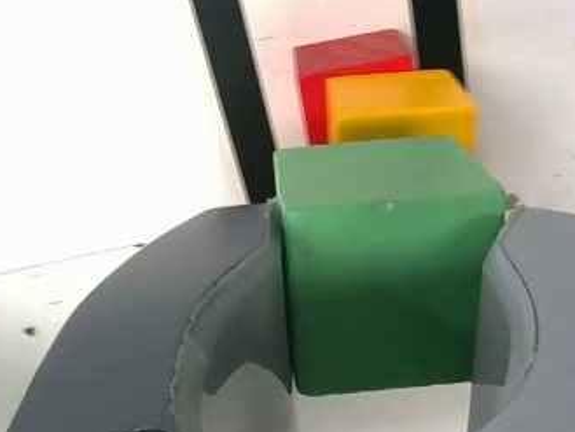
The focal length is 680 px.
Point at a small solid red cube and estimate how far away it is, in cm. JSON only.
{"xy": [381, 51], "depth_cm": 23.7}
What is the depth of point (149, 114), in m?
0.275
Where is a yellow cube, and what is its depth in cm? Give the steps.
Position in the image: (378, 107)
Endpoints: (328, 102), (476, 112)
Size in the image = √((476 - 328)² + (112 - 102)²) = 148 px
Physical size ≈ 4.3 cm
Distance from the camera = focal length × physical size / size in the image = 680 × 4.3 / 148 = 19.8 cm
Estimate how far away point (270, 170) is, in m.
0.289
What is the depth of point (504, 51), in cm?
26.5
